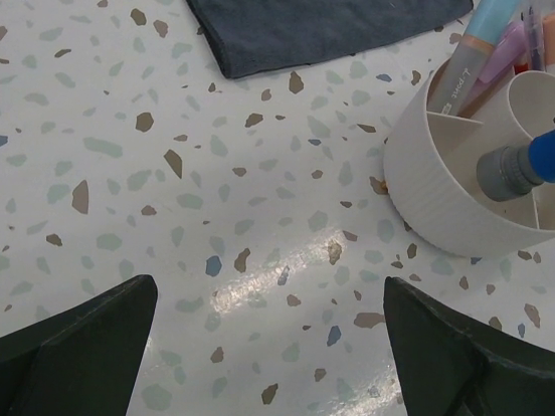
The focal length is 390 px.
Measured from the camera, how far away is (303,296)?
0.967 feet

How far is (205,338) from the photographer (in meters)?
0.27

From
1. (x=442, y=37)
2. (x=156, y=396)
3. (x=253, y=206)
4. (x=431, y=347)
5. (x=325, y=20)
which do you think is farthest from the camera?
(x=442, y=37)

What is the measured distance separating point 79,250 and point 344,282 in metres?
0.20

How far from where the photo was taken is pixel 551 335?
1.028 ft

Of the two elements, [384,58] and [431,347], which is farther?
[384,58]

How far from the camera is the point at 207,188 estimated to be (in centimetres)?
31.5

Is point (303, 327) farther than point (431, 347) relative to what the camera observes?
Yes

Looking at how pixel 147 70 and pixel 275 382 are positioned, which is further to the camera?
pixel 147 70

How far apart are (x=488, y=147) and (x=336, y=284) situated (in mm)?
146

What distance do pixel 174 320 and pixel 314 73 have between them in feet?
0.83

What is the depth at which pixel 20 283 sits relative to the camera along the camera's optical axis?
0.881ft

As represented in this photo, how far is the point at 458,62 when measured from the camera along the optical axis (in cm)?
27.2

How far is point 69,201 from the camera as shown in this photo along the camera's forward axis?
0.29 m

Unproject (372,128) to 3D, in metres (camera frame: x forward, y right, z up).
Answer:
(0.362, 0.088, 0.074)

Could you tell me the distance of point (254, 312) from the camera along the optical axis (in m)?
0.28

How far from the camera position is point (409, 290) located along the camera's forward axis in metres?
0.12

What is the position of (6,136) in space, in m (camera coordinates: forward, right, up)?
(0.305, -0.207, 0.055)

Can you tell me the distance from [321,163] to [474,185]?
12.3 cm

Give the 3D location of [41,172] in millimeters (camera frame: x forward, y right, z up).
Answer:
(299, -177, 27)

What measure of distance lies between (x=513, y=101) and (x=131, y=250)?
28.7cm

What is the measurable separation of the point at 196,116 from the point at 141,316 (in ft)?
0.78

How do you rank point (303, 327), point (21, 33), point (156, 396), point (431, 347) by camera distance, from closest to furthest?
point (431, 347) < point (156, 396) < point (303, 327) < point (21, 33)
